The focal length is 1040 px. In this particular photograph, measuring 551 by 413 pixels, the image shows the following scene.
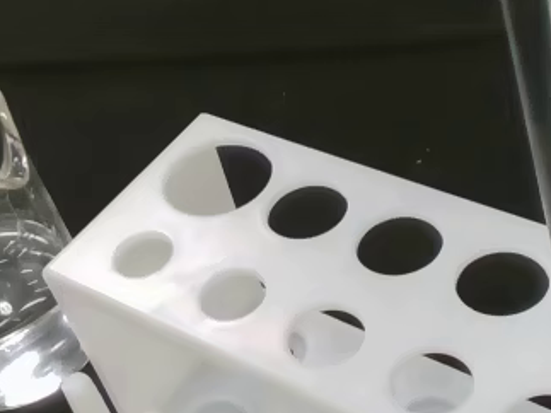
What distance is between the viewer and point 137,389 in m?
0.31

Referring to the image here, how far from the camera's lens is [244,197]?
0.32 m

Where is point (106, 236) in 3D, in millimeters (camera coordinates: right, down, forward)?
(-45, 8, 281)

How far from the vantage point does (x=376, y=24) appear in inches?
18.96

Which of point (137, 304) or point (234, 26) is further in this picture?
point (234, 26)

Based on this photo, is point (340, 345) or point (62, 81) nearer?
point (340, 345)

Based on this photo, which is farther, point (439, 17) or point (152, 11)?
point (152, 11)

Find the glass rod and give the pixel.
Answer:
(550, 154)

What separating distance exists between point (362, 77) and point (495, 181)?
0.09 metres

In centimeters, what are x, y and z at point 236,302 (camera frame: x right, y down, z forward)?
(-1.0, 2.5, 26.6)

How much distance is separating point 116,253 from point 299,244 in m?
0.05

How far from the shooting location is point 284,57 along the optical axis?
47.7 cm

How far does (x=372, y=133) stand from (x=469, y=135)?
40 mm

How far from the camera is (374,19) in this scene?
48.4cm

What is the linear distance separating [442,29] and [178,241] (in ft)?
0.77

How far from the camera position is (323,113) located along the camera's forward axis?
0.44 metres

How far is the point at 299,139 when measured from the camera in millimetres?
434

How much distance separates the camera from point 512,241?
25.3cm
